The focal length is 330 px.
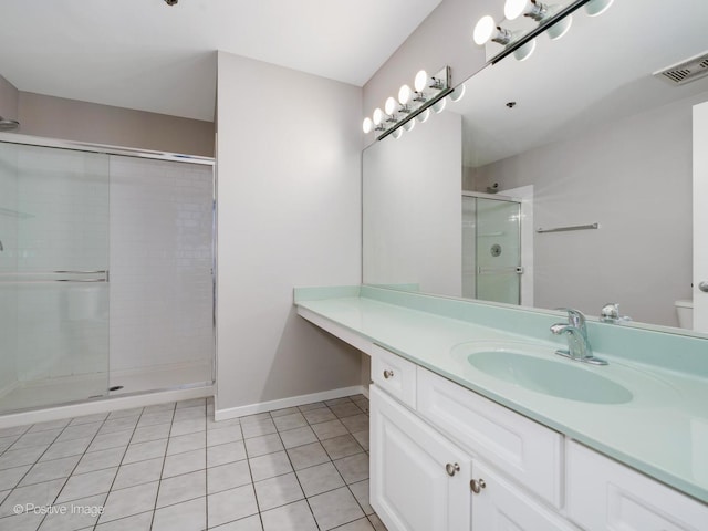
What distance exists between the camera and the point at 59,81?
2.54m

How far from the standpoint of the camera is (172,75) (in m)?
2.48

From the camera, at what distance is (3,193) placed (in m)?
2.41

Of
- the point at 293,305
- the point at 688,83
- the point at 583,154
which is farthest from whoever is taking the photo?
the point at 293,305

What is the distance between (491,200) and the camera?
61.2 inches

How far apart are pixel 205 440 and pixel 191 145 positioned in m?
2.68

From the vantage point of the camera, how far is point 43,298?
8.55ft

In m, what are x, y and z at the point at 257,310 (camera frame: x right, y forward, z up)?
(-0.67, 2.29, -0.31)

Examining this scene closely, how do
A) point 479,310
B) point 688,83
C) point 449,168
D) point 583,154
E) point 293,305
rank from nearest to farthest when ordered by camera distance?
point 688,83 → point 583,154 → point 479,310 → point 449,168 → point 293,305

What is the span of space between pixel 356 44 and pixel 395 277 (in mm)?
1504

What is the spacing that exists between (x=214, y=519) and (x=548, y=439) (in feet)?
4.48

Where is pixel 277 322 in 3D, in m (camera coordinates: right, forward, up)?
(-0.54, 2.35, -0.40)

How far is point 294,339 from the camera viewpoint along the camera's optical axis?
7.94ft

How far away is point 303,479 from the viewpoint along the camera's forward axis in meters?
1.60

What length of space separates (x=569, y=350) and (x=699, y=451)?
0.54m

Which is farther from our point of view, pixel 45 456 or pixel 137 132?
pixel 137 132

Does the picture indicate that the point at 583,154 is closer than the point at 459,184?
Yes

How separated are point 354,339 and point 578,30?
142 centimetres

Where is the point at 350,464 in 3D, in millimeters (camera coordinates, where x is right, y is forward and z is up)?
(-20, 1722, -1028)

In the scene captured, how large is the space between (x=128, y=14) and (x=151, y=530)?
8.29 feet

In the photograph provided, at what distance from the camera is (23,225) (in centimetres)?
253

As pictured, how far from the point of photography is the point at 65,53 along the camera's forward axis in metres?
2.19

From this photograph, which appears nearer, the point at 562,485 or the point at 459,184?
the point at 562,485
